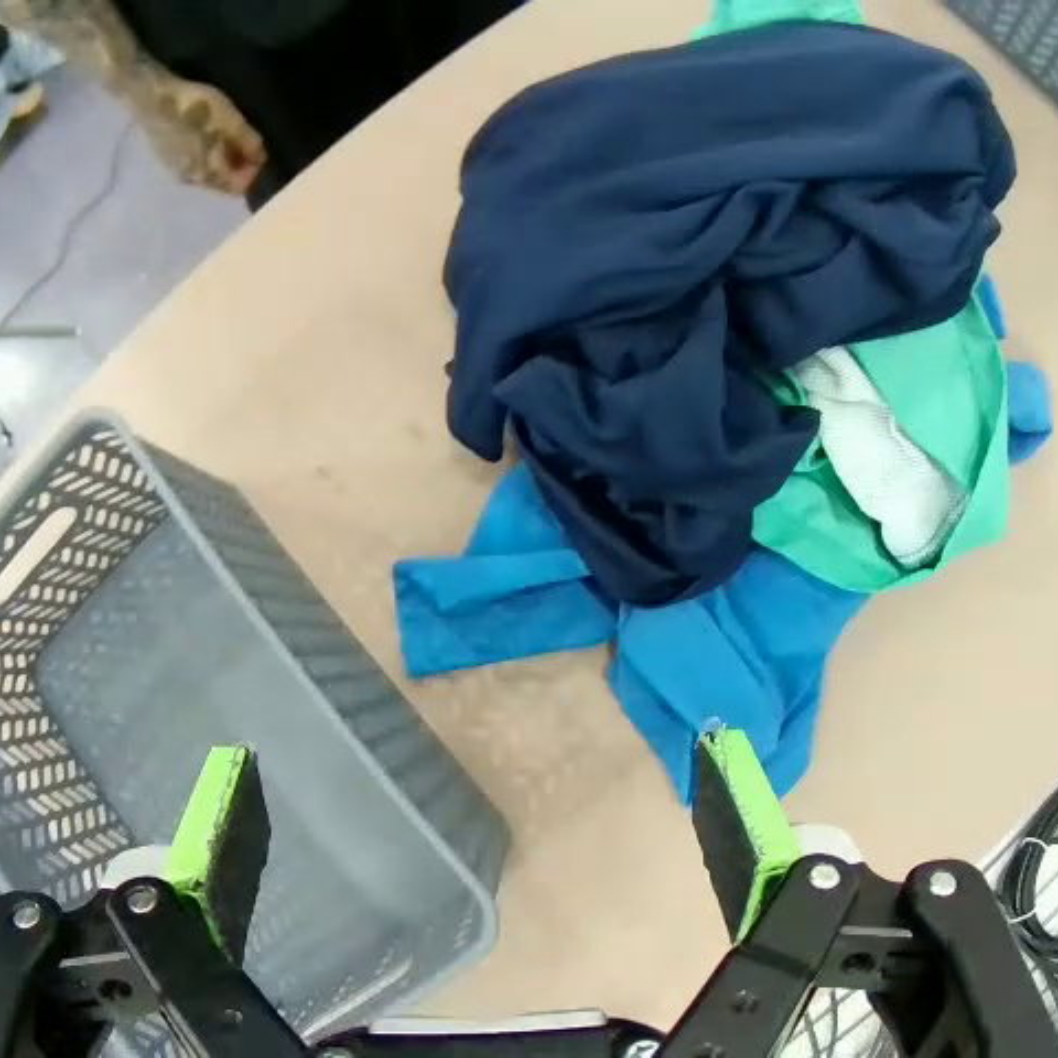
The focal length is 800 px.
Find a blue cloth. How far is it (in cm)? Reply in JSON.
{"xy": [732, 655], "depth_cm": 35.9}
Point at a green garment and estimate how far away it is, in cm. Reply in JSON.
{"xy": [937, 375], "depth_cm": 30.1}
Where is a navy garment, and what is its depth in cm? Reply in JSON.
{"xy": [697, 214], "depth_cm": 27.2}
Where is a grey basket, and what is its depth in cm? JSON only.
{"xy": [71, 671], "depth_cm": 45.3}
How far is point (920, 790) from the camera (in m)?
0.393
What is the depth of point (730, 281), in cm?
28.5
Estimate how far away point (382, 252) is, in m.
0.456
